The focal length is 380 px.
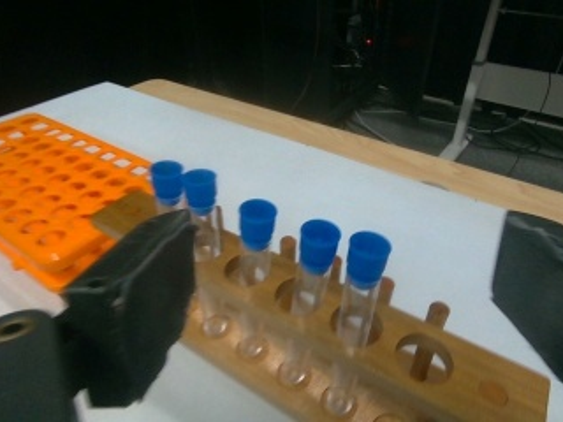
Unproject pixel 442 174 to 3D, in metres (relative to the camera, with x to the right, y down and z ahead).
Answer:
(0.192, -0.043, 0.443)

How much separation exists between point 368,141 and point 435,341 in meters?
0.391

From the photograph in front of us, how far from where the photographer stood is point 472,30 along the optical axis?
181.5cm

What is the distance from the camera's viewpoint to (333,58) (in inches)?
63.83

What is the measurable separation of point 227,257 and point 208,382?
0.297ft

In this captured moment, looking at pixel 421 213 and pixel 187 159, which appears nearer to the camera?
pixel 421 213

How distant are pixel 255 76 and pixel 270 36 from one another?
0.178 metres

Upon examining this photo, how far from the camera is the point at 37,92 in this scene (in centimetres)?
117.8

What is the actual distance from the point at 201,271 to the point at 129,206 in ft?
0.244

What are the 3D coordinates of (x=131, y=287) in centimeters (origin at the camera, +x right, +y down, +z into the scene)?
(-2.6, 1.3, 6.7)

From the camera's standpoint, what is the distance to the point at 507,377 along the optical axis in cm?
14.1

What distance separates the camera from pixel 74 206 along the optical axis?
30.2 cm

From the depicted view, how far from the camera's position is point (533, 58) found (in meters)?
1.577

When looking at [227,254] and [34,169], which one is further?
[34,169]

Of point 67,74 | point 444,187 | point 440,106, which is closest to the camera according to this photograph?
point 444,187

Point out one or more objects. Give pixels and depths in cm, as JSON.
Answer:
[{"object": "blue-capped tubes", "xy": [314, 245], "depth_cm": 14.6}]

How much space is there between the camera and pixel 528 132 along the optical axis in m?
1.777

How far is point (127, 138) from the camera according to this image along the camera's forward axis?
49.3cm
